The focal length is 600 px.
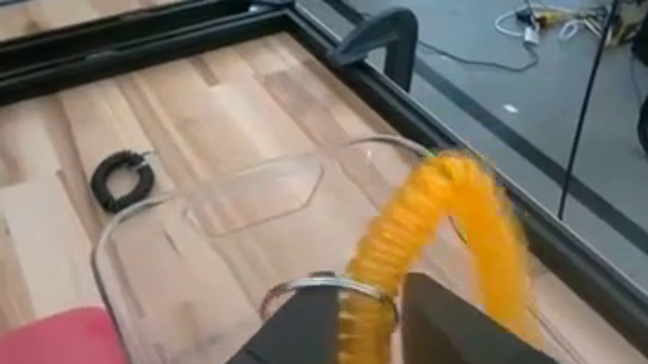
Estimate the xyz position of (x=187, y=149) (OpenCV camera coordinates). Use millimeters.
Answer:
(-107, -25, 463)

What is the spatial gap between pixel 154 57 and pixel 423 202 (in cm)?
47.9

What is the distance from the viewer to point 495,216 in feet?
0.408

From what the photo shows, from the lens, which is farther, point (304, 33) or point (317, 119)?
point (304, 33)

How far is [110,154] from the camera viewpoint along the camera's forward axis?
45.4 centimetres

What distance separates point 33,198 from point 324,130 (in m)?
0.225

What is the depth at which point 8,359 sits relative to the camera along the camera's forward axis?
25.5 cm

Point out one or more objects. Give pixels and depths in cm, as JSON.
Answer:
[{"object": "orange spring keychain", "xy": [379, 253], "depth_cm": 11.2}]

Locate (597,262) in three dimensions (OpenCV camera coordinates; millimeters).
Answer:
(176, 52, 382)

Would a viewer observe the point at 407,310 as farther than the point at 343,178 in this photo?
No

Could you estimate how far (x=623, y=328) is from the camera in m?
0.359

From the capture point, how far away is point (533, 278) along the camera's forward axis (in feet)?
1.252

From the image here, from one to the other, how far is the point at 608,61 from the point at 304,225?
2230mm

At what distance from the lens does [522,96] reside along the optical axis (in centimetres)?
208.9

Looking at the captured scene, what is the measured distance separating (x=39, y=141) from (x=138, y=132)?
0.076 metres

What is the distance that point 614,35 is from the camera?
7.904ft

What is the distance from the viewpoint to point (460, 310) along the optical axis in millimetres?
87

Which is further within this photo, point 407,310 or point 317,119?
point 317,119
